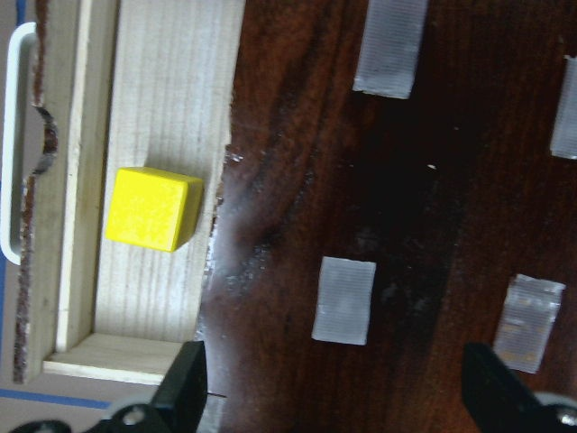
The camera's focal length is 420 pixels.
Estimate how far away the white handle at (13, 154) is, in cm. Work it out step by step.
Actual size ≈ 16.3 cm
Edge pixels: (6, 257), (23, 23)
Size in pixels = √((23 - 6)² + (257 - 23)²) = 235 px
Distance = focal length × actual size / size in pixels = 420 × 16.3 / 235 = 29.1 cm
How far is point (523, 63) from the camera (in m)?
0.238
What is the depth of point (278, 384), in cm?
26.0
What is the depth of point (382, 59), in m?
0.235
